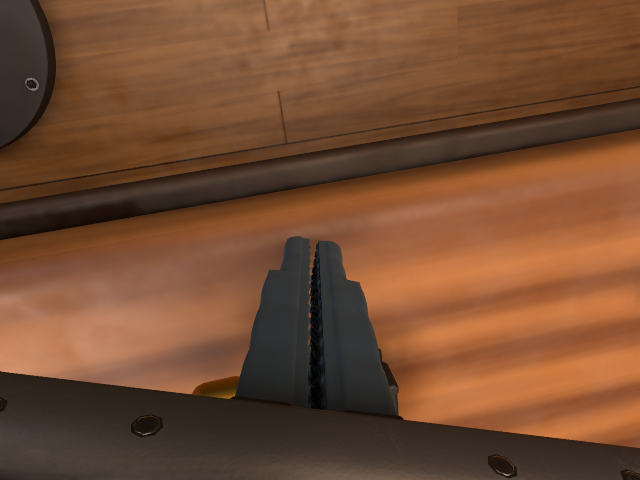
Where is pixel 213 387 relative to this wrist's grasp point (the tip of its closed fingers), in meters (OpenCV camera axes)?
(-0.045, 0.058, -0.012)

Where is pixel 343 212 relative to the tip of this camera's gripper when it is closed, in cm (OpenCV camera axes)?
(1.8, -2.6, 2.5)

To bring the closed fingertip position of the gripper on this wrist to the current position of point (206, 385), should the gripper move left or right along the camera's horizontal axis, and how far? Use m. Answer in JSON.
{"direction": "left", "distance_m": 0.048}

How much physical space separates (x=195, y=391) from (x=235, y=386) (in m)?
0.019

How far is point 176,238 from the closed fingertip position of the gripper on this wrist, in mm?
74

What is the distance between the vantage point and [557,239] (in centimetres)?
25.9

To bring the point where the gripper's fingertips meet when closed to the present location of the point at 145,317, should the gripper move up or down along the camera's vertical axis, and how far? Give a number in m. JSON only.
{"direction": "down", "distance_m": 0.032}

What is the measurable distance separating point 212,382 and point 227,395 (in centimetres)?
1.1

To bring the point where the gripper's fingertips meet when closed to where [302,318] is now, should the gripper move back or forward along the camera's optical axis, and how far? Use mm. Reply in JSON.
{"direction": "back", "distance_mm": 79}

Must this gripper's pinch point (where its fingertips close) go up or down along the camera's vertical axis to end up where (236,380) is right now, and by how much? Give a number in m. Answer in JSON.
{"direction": "down", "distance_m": 0.055}

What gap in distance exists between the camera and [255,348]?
0.110 m

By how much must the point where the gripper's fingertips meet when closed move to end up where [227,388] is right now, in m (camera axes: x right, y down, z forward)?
(-0.038, 0.058, -0.013)

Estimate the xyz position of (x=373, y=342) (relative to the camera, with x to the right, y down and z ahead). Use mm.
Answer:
(15, 30, 122)

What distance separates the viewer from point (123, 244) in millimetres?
222

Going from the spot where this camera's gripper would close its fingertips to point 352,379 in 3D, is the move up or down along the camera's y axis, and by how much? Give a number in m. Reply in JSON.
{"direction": "down", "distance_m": 0.023}

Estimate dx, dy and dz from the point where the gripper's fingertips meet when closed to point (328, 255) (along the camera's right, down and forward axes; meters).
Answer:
(0.009, -0.004, -0.023)

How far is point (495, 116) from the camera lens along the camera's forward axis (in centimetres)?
114.9

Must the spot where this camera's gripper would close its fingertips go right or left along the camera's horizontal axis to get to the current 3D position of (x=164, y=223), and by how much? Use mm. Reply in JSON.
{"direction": "left", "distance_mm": 81}

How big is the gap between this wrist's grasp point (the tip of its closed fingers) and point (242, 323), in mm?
65
